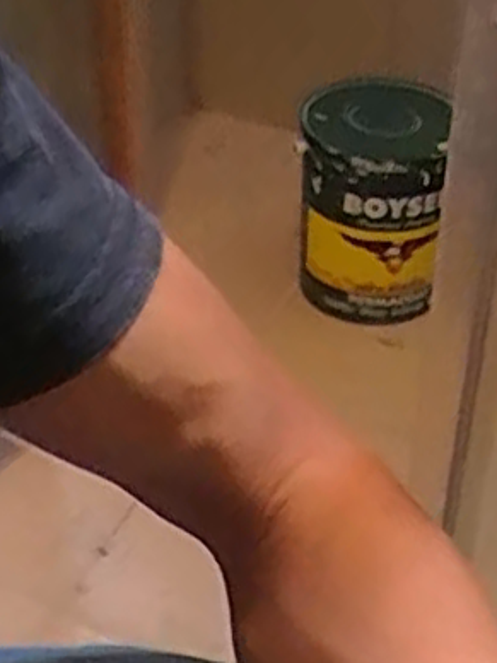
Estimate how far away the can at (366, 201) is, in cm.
105.0
